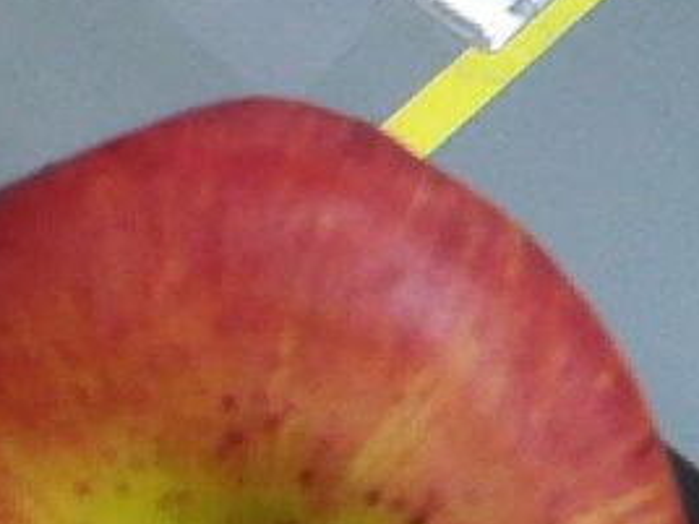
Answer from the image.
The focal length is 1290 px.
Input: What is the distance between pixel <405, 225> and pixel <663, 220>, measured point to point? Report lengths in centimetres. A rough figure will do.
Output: About 114cm.
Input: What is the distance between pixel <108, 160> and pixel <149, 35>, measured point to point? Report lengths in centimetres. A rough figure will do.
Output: About 125cm.
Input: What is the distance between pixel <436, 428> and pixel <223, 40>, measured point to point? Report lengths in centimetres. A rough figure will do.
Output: About 124cm.
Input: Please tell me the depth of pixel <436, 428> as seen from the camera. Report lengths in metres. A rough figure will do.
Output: 0.08m.
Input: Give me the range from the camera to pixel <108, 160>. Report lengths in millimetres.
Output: Its depth is about 89mm.
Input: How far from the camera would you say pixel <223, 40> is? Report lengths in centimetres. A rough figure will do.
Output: I'd say 130cm.
